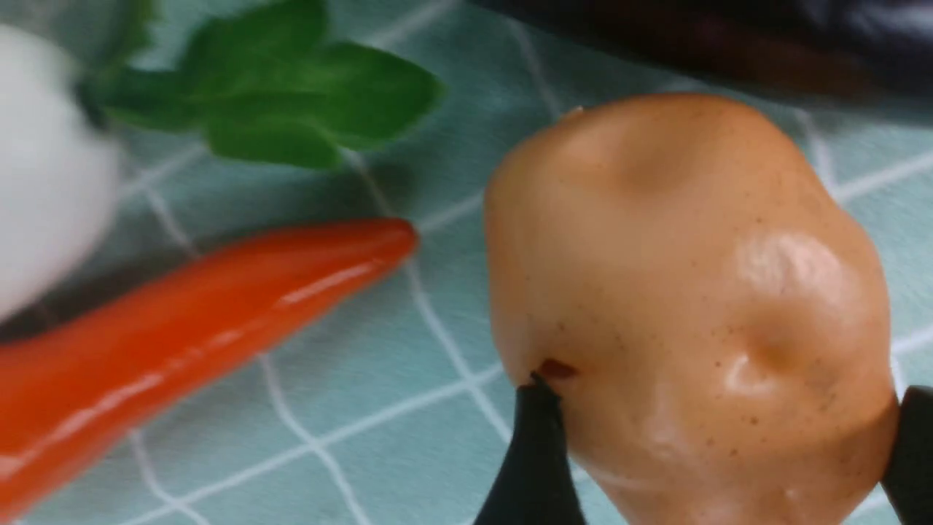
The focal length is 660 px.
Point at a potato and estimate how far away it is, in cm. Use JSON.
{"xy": [686, 277], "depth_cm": 9.7}
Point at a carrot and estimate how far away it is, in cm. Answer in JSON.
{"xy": [182, 320], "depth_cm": 14.3}
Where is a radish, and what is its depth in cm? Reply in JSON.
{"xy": [43, 189], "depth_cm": 12.5}
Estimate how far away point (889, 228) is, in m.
0.142
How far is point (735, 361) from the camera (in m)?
0.097
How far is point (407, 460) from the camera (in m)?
0.172
